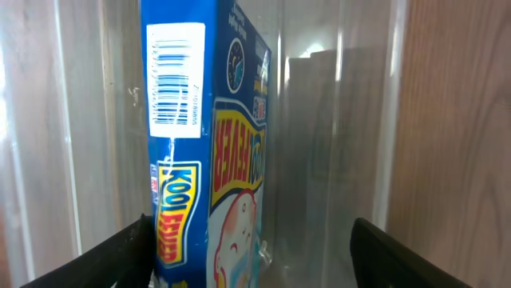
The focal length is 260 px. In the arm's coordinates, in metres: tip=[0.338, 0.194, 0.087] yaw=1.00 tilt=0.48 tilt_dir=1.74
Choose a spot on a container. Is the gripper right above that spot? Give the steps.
Container: pixel (335, 120)
Where the gripper would land: (203, 176)
Gap right in the picture ~ 0.111 m
Gap up in the picture ~ 0.040 m
Picture right, in the arm's axes = (cos(yaw), sin(yaw)) = (cos(1.00), sin(1.00)) = (0.540, 0.841)
Picture up, in the arm's axes = (-sin(yaw), cos(yaw)) = (-0.841, 0.540)
Move = gap right * picture right + gap up * picture up = 0.111 * (0.540, 0.841) + 0.040 * (-0.841, 0.540) = (0.026, 0.115) m
New position = tip + move = (0.338, 0.194) + (0.026, 0.115) = (0.364, 0.309) m
Distance to move = sqrt(0.026**2 + 0.115**2) = 0.118 m
Lined up (within 0.02 m)? 0.118 >= 0.02, so no
